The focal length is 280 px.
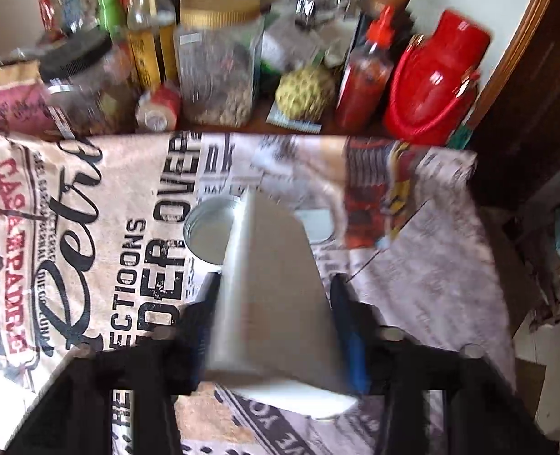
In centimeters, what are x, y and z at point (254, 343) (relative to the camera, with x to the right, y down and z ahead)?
(-0.8, 3.5, 7.9)

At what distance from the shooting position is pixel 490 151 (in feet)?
4.252

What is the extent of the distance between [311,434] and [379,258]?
0.181m

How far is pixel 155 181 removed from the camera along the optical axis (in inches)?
11.25

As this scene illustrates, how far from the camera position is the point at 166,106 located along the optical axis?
288mm

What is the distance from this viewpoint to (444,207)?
308mm

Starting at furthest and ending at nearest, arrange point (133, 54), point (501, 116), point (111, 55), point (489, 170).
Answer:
point (489, 170) → point (501, 116) → point (133, 54) → point (111, 55)

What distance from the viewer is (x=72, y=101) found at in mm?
214

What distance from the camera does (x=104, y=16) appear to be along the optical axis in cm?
28.3

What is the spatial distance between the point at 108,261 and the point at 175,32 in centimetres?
25.3

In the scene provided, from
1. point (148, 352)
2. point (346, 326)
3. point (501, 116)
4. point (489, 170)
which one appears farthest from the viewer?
point (489, 170)

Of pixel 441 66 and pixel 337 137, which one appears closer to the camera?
pixel 441 66

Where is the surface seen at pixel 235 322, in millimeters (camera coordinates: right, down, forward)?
(-14, 31, 86)

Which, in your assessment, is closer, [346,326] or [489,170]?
[346,326]

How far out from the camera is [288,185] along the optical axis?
299 millimetres

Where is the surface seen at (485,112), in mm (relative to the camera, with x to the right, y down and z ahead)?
(645, -347, 641)

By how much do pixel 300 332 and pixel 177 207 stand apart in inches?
8.78

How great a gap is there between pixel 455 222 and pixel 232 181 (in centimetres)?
27.4

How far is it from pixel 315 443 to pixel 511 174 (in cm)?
171.7

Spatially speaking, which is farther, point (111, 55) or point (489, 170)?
point (489, 170)

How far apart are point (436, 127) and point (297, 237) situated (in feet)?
0.783

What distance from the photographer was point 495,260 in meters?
0.279

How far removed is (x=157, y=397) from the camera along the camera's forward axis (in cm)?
5.4
